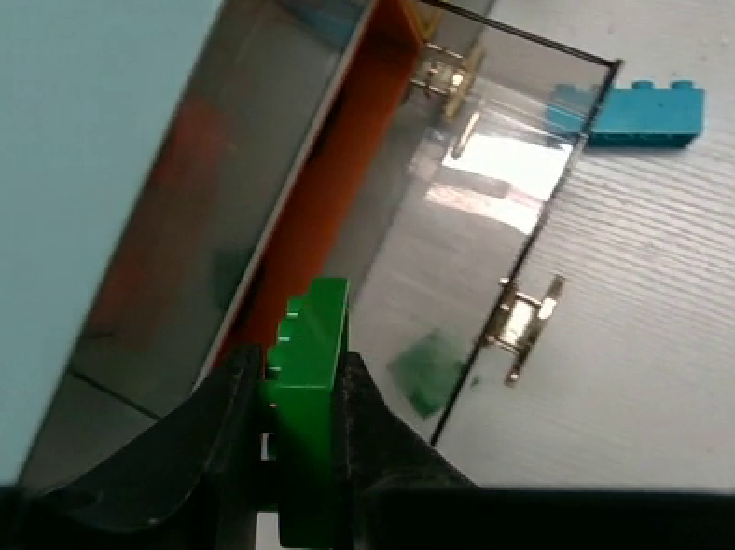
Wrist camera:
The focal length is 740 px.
- estimated depth of point 51,465: 16.4 centimetres
- line length point 51,465 to point 512,6: 30.3 centimetres
- point 728,97 depth (from camera): 34.2 centimetres
- point 512,6 camera distance: 36.5 centimetres
